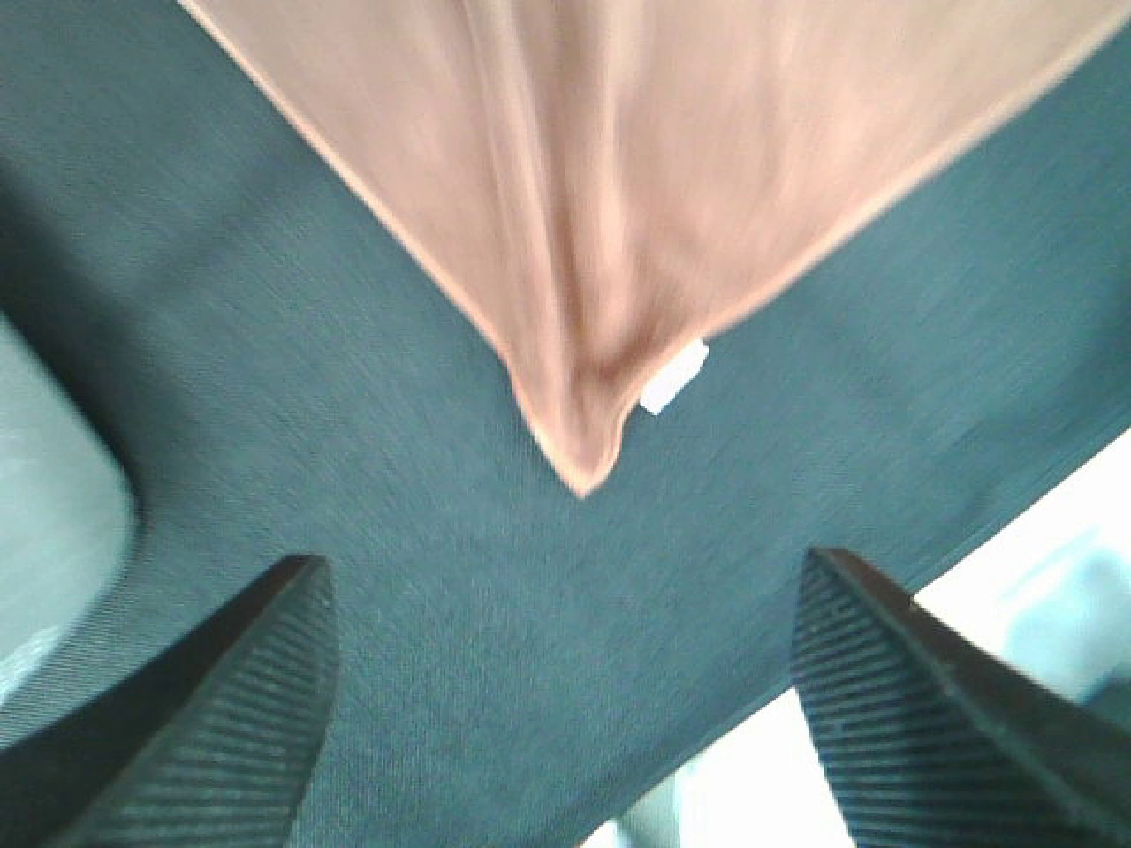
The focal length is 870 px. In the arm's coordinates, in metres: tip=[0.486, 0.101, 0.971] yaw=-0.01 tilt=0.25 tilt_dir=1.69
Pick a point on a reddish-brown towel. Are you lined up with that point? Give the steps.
Reddish-brown towel: pixel (610, 175)
Spot straight below the gripper: (569, 398)
Offset right in the image ≈ 0.015 m
Offset up in the image ≈ 0.090 m
Image right, in the arm's axes = (cos(yaw), sin(yaw)) = (cos(-0.01), sin(-0.01)) = (1.000, -0.010)
Image up, in the arm's axes = (-sin(yaw), cos(yaw)) = (0.010, 1.000)
Move = offset right × image right + offset up × image up = 0.015 × (1.000, -0.010) + 0.090 × (0.010, 1.000) = (0.016, 0.090) m
New position = tip + move = (0.486, 0.101) + (0.016, 0.090) = (0.502, 0.191) m
Length of the move = √(0.016² + 0.090²) = 0.091 m
Lined up (within 0.02 m)? 0.091 ≥ 0.02, so no
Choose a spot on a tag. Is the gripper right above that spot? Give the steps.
Tag: pixel (658, 393)
Spot straight below the gripper: (569, 398)
Offset right in the image ≈ 0.037 m
Offset up in the image ≈ 0.002 m
Image right, in the arm's axes = (cos(yaw), sin(yaw)) = (cos(-0.01), sin(-0.01)) = (1.000, -0.010)
Image up, in the arm's axes = (-sin(yaw), cos(yaw)) = (0.010, 1.000)
Move = offset right × image right + offset up × image up = 0.037 × (1.000, -0.010) + 0.002 × (0.010, 1.000) = (0.037, 0.002) m
New position = tip + move = (0.486, 0.101) + (0.037, 0.002) = (0.523, 0.103) m
Length of the move = √(0.037² + 0.002²) = 0.037 m
Lined up (within 0.02 m)? 0.037 ≥ 0.02, so no
